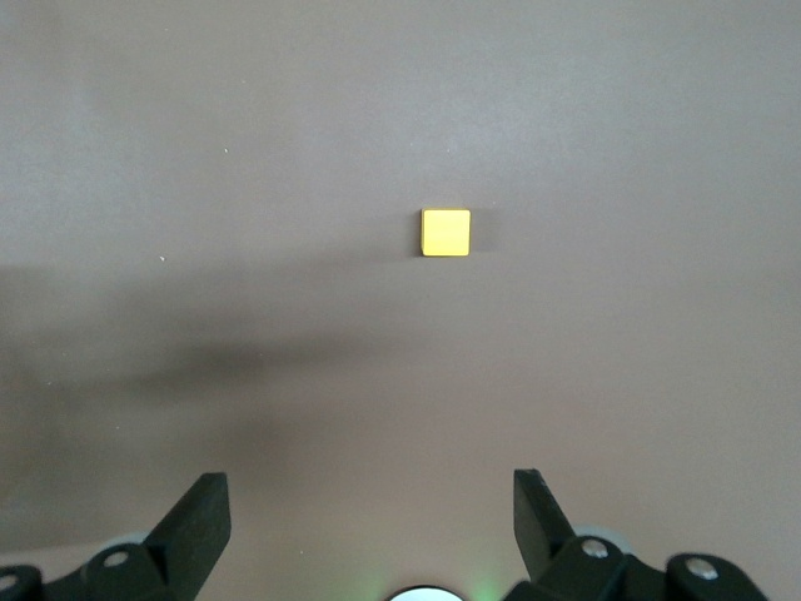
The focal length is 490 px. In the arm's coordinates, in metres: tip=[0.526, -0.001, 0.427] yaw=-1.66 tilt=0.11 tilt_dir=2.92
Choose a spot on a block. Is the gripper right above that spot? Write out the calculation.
Block: at (447, 234)
Going straight down, the gripper lands at: (396, 271)
Offset right in the picture ≈ 0.058 m
Offset up in the picture ≈ 0.047 m
Picture right, in the arm's axes = (cos(yaw), sin(yaw)) = (cos(-1.66), sin(-1.66)) = (-0.089, -0.996)
Picture up, in the arm's axes = (-sin(yaw), cos(yaw)) = (0.996, -0.089)
Move = offset right × picture right + offset up × picture up = 0.058 × (-0.089, -0.996) + 0.047 × (0.996, -0.089) = (0.042, -0.062) m
Target = tip + move = (0.526, -0.001) + (0.042, -0.062) = (0.568, -0.063) m
Length of the move = √(0.042² + (-0.062)²) = 0.075 m
Lined up (within 0.02 m)? 0.075 ≥ 0.02, so no
